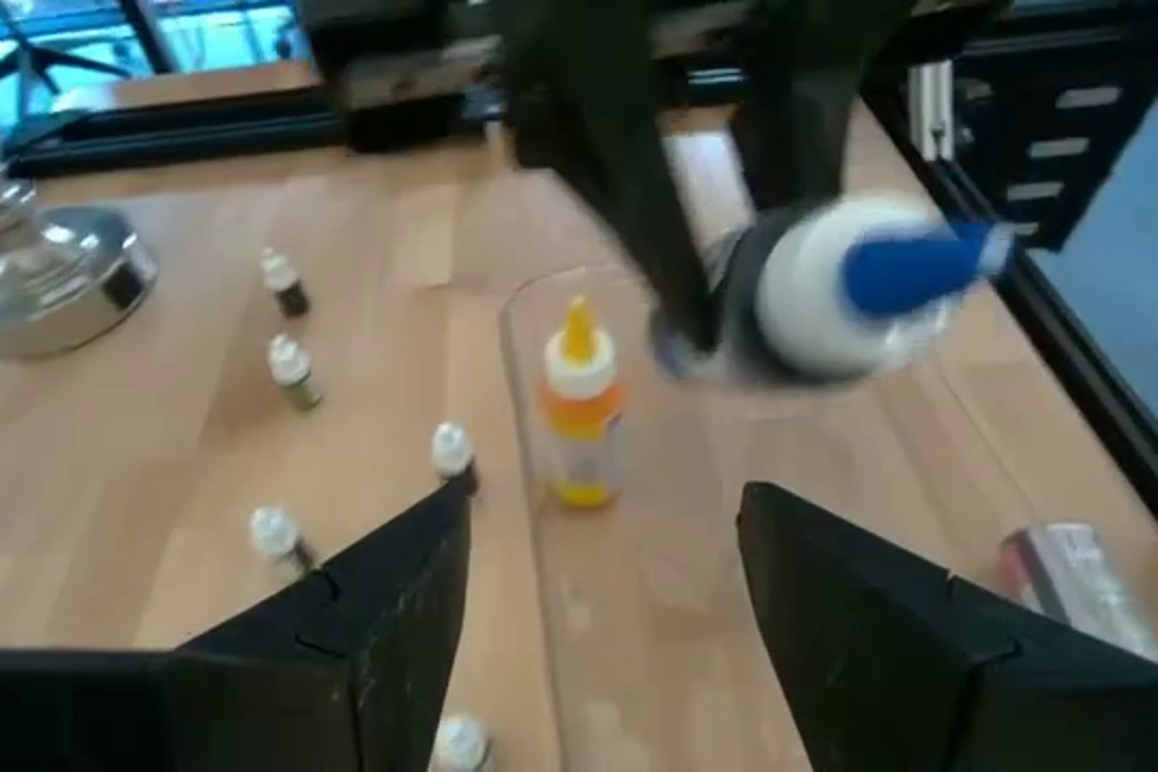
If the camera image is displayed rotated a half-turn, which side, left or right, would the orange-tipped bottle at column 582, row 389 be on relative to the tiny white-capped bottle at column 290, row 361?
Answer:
left
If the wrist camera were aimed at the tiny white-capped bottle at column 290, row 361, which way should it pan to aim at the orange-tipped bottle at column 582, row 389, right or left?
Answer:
right
